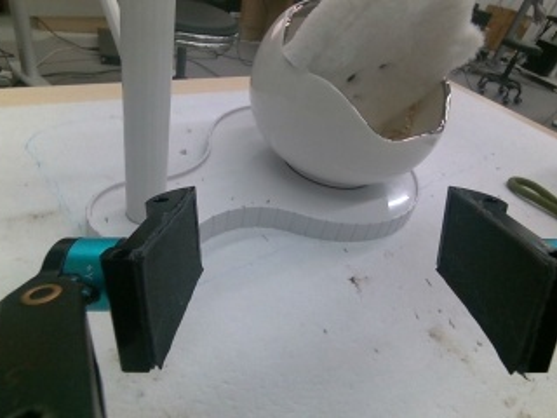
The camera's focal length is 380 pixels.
i need the depth for the white egg-shaped bowl at [345, 114]
=> 20.6 cm
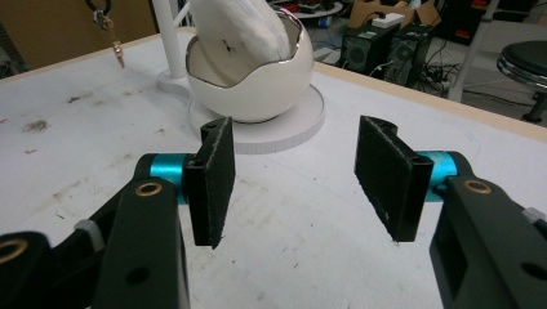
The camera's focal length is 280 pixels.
i need the depth for the spot at [167, 178]
=> 8.3 cm
